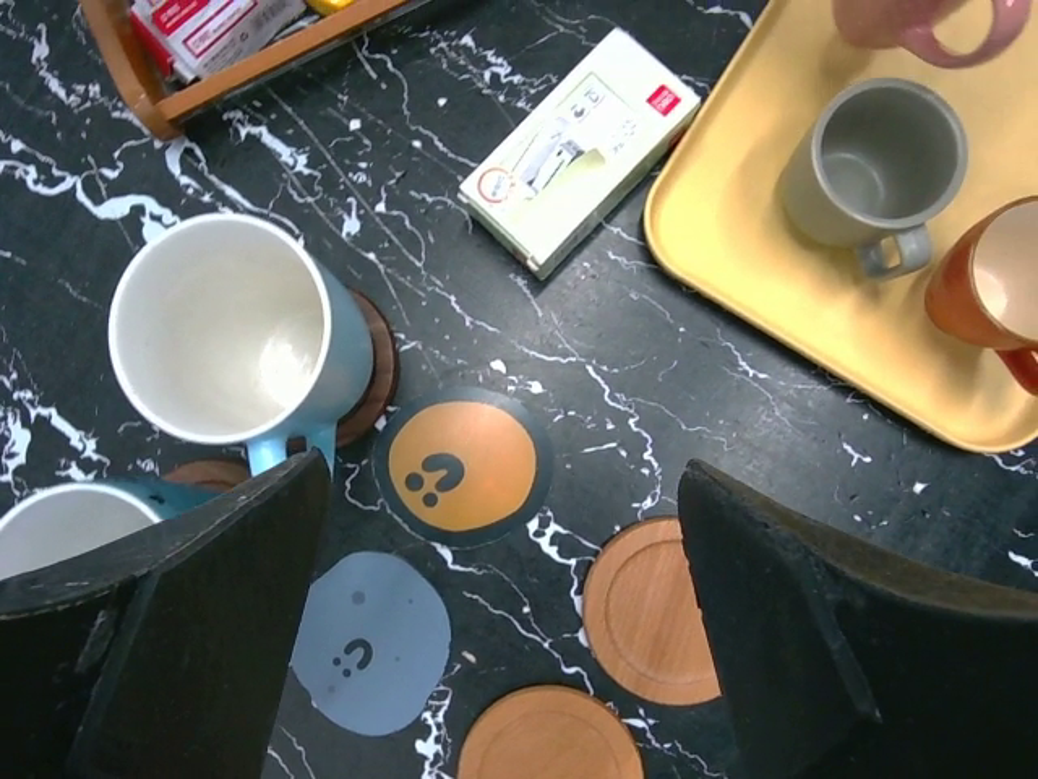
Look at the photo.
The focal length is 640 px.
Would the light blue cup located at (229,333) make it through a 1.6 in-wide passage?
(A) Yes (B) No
B
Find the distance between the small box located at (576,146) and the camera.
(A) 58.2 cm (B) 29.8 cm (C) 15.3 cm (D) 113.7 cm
B
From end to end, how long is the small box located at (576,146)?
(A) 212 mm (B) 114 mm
B
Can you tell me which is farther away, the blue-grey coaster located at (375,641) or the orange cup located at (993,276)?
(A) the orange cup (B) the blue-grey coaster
B
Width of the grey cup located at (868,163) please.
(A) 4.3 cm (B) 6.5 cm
B
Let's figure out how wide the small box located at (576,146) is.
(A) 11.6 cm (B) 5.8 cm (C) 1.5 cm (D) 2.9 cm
B
